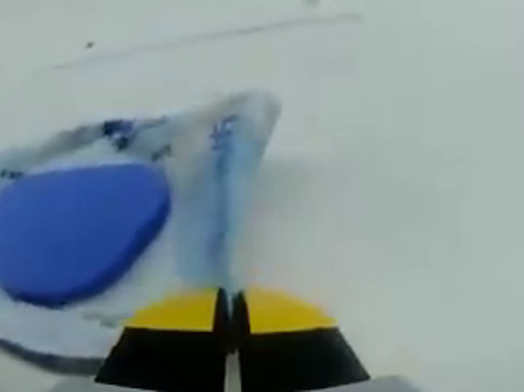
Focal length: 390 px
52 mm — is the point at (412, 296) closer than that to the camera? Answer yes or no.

No

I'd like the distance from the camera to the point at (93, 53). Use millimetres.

287 mm

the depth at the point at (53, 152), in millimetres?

199 mm

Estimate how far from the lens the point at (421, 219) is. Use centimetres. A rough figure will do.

14 cm

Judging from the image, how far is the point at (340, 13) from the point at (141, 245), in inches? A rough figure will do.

8 in

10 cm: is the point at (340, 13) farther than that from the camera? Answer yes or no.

Yes

